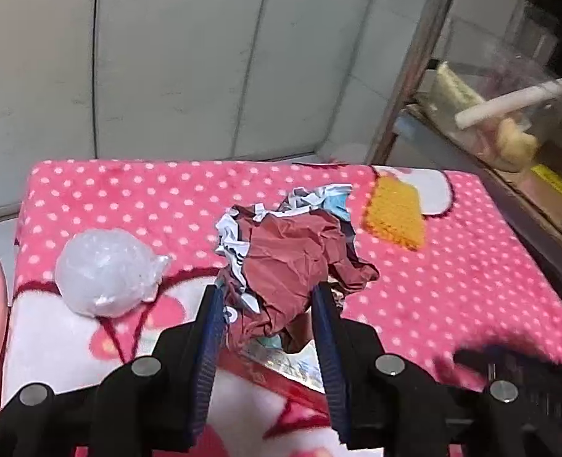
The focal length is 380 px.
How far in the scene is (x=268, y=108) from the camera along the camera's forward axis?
3.431 ft

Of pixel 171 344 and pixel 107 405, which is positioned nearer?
pixel 107 405

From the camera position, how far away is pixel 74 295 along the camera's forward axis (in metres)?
0.20

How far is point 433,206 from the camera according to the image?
41.1 centimetres

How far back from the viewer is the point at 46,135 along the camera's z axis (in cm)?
70.7

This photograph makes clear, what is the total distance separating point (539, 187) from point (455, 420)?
0.53m

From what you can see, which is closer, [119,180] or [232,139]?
[119,180]

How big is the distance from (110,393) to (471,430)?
77 mm

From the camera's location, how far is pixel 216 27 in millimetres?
773

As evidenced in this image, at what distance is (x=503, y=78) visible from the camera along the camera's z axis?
46.7cm

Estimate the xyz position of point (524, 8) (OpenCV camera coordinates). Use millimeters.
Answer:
(490, -421, 547)

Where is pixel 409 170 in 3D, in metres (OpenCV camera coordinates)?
(0.154, -0.068, 0.433)

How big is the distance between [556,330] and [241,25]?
33.63 inches

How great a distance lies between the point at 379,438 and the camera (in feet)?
0.23

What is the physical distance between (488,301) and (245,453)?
265mm

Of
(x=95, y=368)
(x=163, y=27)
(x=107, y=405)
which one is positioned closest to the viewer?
(x=107, y=405)

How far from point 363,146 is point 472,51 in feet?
2.32

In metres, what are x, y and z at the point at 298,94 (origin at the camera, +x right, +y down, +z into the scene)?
(0.052, -0.390, 1.070)

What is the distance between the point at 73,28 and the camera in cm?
58.7

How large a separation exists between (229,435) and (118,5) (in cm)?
75.1

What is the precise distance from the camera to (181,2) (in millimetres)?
680

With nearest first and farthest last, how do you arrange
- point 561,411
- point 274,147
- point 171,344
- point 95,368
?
1. point 171,344
2. point 561,411
3. point 95,368
4. point 274,147

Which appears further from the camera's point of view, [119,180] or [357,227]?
[357,227]
